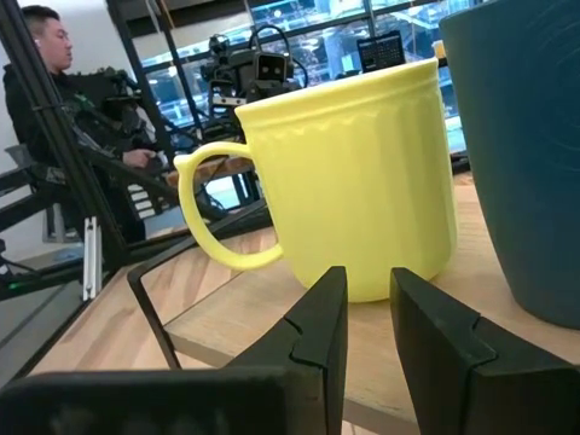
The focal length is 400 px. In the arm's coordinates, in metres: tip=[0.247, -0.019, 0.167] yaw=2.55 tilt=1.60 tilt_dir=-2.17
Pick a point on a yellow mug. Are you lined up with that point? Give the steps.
Yellow mug: at (346, 149)
Spot straight below the gripper: (402, 394)
Gap right in the picture ≈ -0.001 m
Gap up in the picture ≈ 0.038 m
Picture right, in the arm's axes = (cos(yaw), sin(yaw)) = (cos(2.55), sin(2.55)) = (-0.830, 0.558)
Picture up, in the arm's axes = (-sin(yaw), cos(yaw)) = (-0.558, -0.830)
Move = gap right * picture right + gap up * picture up = -0.001 * (-0.830, 0.558) + 0.038 * (-0.558, -0.830) = (-0.020, -0.032) m
Goal = tip + move = (0.247, -0.019) + (-0.020, -0.032) = (0.227, -0.051) m
Distance to move = sqrt((-0.020)^2 + (-0.032)^2) = 0.038 m
Lined up (within 0.02 m)? 0.038 >= 0.02, so no
